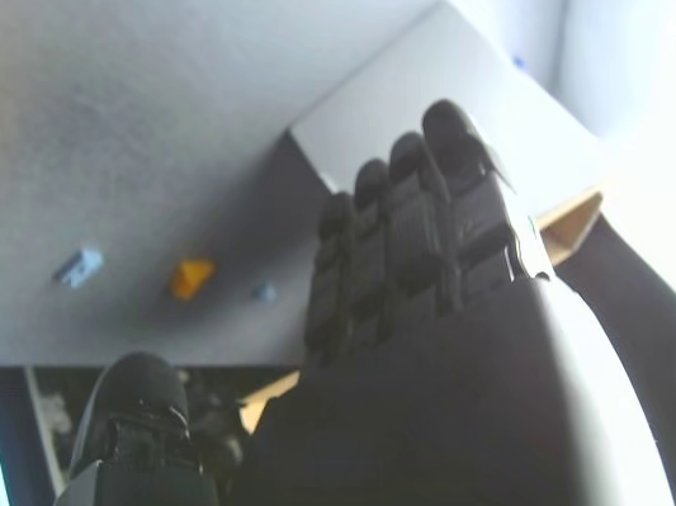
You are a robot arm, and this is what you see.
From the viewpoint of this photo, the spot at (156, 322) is 0.465 m away.
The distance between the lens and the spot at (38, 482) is 0.562 m.
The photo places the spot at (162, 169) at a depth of 0.296 m.
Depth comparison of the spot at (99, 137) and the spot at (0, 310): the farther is the spot at (0, 310).
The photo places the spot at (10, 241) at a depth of 0.280 m.
